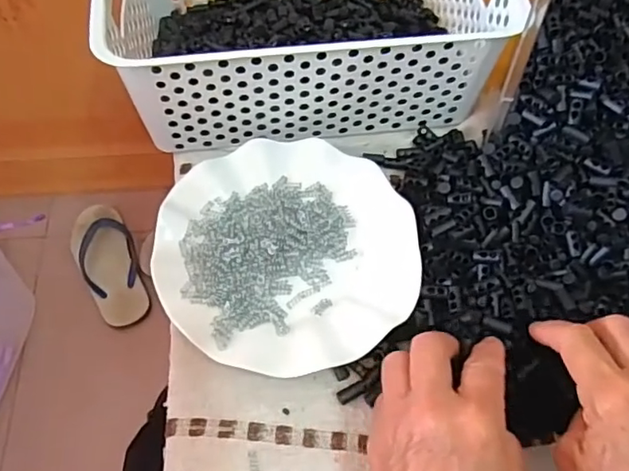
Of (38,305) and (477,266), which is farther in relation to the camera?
(38,305)

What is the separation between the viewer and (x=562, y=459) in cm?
29.9

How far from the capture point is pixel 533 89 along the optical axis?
0.396 meters

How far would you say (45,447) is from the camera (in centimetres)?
82.7

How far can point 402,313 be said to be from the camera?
37.5 cm

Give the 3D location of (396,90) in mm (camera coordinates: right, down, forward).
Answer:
(63, -112, 429)

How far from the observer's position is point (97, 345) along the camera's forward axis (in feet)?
2.943

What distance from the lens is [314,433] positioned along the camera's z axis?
14.09 inches

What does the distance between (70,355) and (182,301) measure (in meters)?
0.595

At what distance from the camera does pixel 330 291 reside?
40.0 centimetres

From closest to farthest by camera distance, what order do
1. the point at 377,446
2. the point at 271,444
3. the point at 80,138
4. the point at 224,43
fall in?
the point at 377,446, the point at 271,444, the point at 224,43, the point at 80,138

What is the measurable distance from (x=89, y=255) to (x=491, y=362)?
0.757 meters

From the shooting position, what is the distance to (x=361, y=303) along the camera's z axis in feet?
1.275

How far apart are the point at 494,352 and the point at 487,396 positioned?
0.160 ft

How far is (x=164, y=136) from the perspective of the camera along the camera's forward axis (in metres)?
0.436

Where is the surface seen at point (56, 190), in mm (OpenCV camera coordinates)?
(-462, -81, 996)

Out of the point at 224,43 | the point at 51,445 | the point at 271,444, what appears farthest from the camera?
the point at 51,445

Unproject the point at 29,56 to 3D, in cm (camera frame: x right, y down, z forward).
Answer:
(-38.7, -24.4, 74.6)

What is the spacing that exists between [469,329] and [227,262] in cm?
17.1

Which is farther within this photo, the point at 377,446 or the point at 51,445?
the point at 51,445

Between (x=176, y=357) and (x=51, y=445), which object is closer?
(x=176, y=357)

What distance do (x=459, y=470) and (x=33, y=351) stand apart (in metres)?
0.778

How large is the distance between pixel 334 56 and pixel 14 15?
511mm
